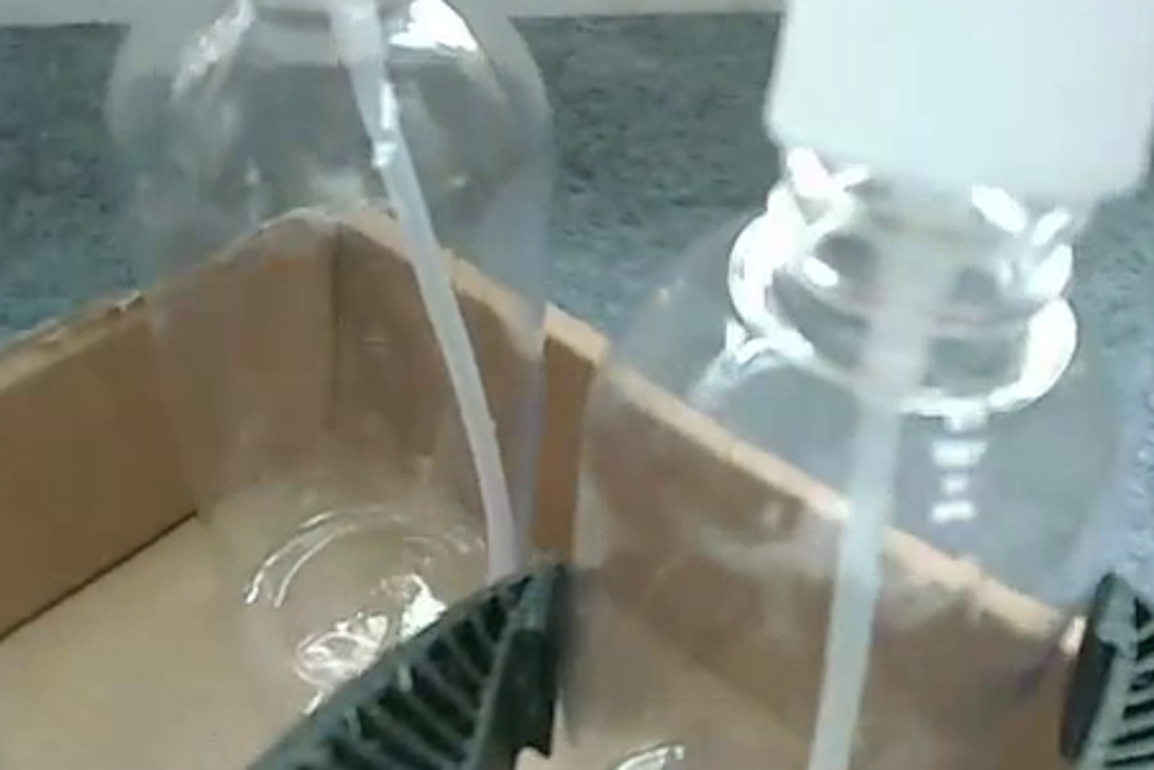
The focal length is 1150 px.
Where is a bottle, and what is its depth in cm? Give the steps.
Pixel: (333, 134)
Edges: (136, 247), (550, 166)
Apparent size = √((550 - 136)² + (247 - 166)²) = 422 px
Real size ≈ 4.1 cm
Depth = focal length · real size / apparent size = 1150 · 4.1 / 422 = 11.2 cm
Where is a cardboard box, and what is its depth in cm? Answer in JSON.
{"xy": [26, 466], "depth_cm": 14.6}
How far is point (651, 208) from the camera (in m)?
0.26
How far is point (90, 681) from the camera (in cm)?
15.2
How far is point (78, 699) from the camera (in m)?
0.15
